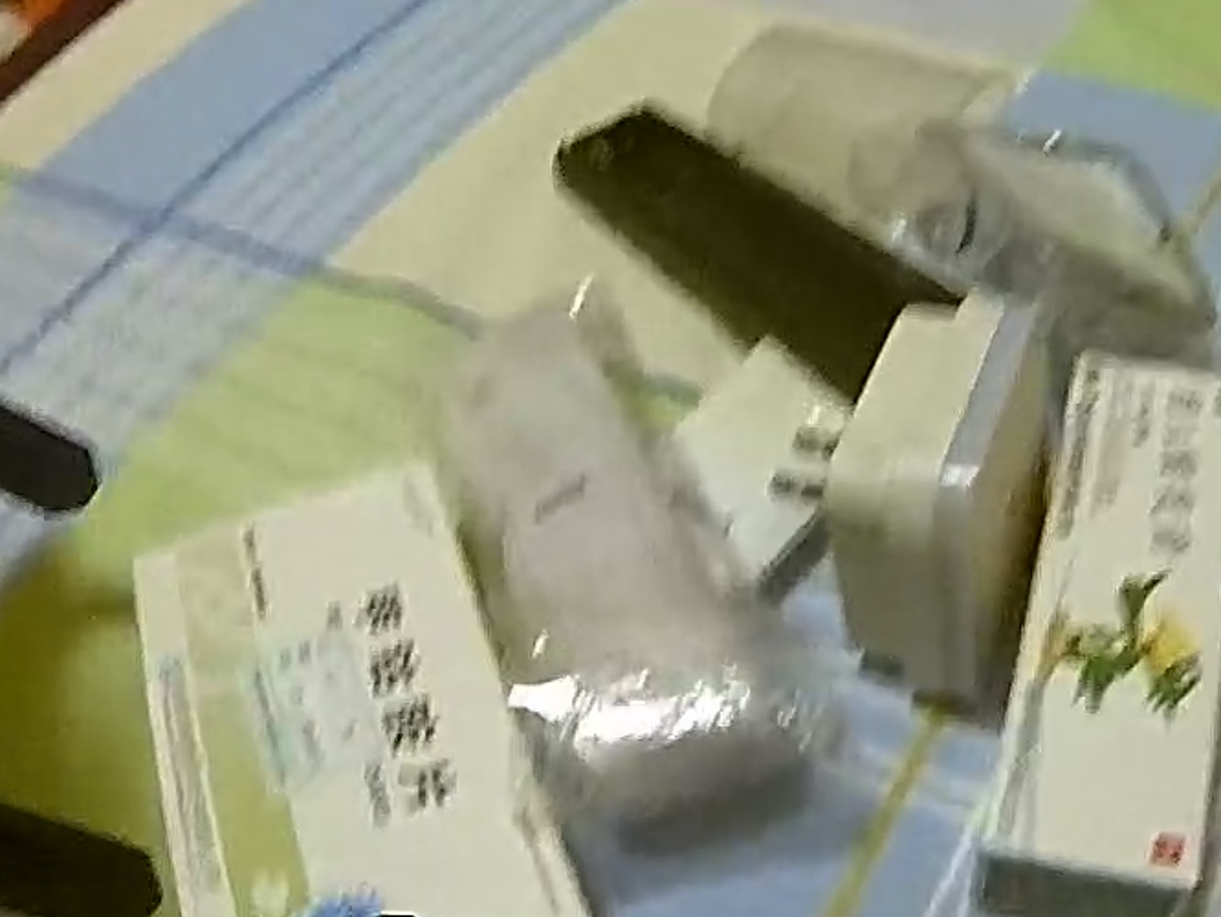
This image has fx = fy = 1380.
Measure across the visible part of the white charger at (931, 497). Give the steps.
Real span ~ 7.4 cm
Opposite edges: (896, 674), (973, 295)
Span in the image = sqrt((973 - 896)**2 + (674 - 295)**2) = 387 px
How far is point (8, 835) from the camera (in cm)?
17.4
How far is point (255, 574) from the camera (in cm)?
26.5
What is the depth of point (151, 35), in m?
0.445
